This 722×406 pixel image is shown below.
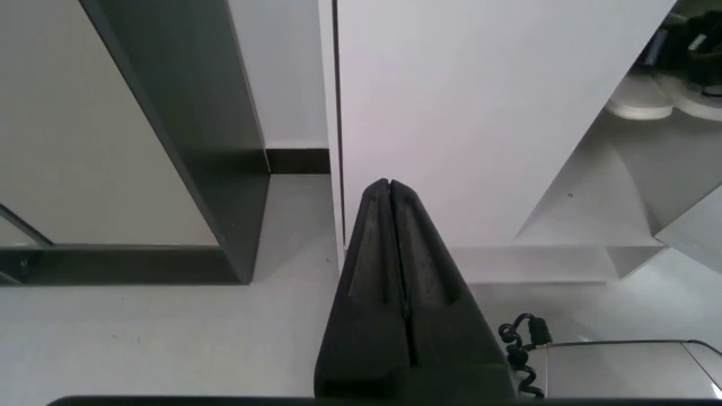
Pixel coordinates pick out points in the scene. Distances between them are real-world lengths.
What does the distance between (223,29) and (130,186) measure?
0.781ft

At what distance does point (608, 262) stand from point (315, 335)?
19.77 inches

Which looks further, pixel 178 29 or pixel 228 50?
pixel 228 50

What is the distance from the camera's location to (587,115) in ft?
1.119

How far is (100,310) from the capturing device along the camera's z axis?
58.9 cm

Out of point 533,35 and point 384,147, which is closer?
point 533,35

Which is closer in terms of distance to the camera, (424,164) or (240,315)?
(424,164)

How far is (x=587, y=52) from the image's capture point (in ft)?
0.953

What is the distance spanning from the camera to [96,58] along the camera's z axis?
0.918 ft

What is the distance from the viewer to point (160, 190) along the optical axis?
407mm

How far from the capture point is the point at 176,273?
595 mm

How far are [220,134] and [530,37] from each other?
36.7 cm

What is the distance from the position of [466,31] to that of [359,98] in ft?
0.323

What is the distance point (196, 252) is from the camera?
57.4 centimetres

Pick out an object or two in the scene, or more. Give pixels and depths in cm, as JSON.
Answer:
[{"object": "grey floor", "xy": [203, 327], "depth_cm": 57.9}]

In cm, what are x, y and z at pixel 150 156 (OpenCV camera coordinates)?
(-20.4, -5.1, 36.4)

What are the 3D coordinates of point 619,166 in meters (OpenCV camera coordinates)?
(0.411, -0.066, 0.582)

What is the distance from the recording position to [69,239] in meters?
0.486
